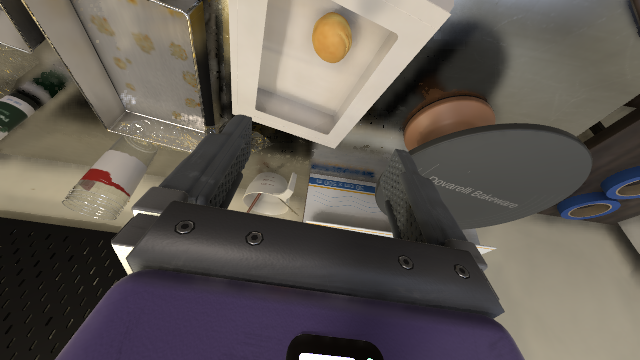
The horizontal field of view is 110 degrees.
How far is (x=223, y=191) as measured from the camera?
108 mm

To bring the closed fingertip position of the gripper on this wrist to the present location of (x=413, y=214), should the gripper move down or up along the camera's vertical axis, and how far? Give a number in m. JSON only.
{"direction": "down", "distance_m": 0.036}

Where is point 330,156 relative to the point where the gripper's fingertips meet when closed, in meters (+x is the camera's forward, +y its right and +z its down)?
(0.331, 0.021, -0.031)

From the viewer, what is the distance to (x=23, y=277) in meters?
0.442

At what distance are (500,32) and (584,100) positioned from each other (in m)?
0.187

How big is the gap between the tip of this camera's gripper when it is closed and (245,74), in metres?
0.183

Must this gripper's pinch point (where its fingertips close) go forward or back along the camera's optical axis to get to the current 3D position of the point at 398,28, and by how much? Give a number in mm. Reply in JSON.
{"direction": "forward", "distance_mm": 41}

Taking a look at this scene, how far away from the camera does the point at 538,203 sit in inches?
12.49

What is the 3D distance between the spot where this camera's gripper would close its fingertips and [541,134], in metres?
0.227

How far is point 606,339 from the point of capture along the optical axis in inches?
21.10

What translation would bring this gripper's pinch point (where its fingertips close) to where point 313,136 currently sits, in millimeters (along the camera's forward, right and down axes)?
(214, -11, -51)

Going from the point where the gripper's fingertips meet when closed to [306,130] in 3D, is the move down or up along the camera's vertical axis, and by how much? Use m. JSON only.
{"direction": "up", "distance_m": 0.058}

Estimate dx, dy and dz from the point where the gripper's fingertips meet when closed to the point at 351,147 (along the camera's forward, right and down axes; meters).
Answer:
(0.302, 0.062, -0.046)

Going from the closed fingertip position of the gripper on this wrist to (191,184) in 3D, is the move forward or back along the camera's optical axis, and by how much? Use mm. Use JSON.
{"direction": "back", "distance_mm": 69}

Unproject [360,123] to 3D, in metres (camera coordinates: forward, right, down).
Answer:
(0.402, 0.072, -0.100)

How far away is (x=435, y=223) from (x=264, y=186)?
447 mm

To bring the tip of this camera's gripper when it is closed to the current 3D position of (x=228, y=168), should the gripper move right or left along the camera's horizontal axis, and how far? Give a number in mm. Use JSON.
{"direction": "left", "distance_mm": 42}

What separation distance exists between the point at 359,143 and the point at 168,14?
340 mm

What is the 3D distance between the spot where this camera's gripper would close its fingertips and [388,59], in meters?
0.137

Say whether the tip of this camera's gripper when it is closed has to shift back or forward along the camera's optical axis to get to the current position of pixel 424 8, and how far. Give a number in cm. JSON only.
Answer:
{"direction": "forward", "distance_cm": 2.4}
